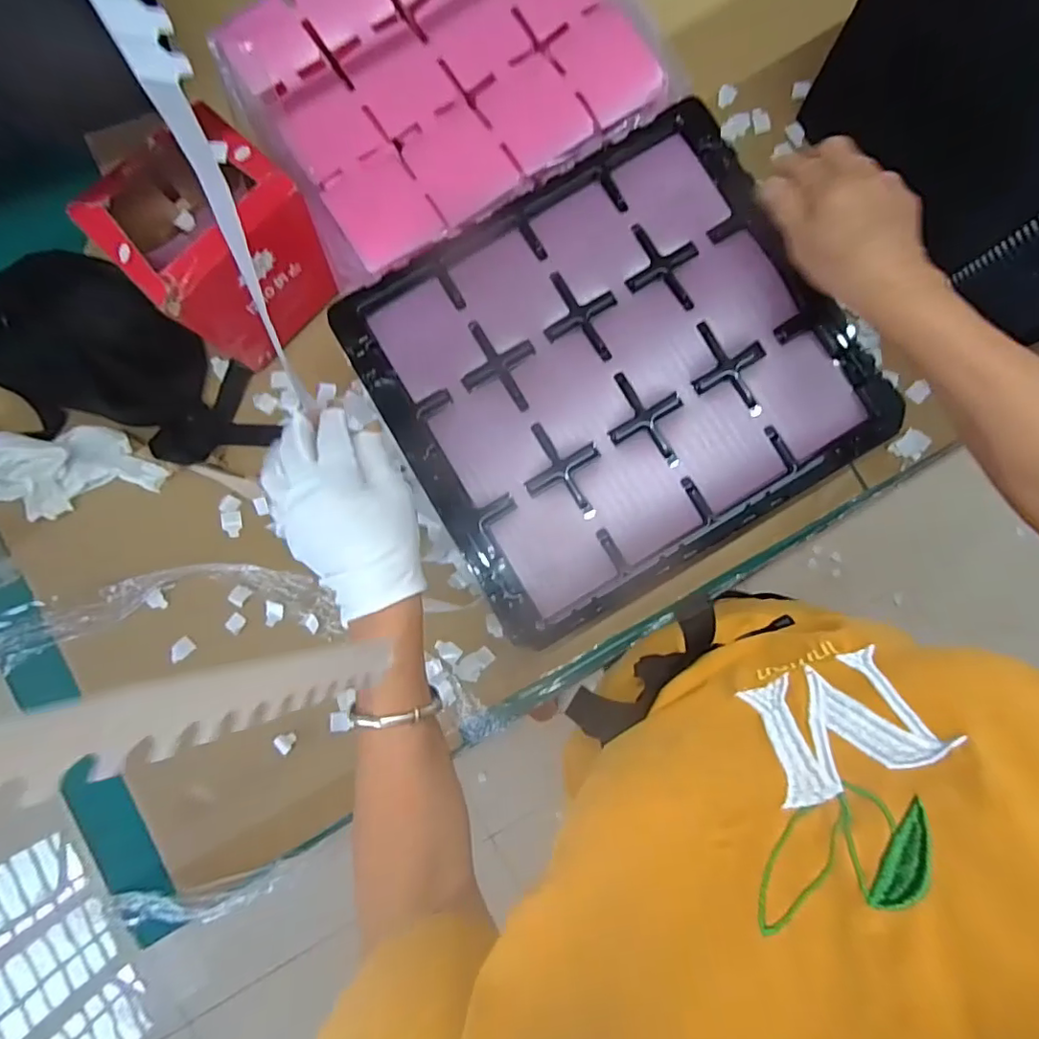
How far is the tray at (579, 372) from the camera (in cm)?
46.6
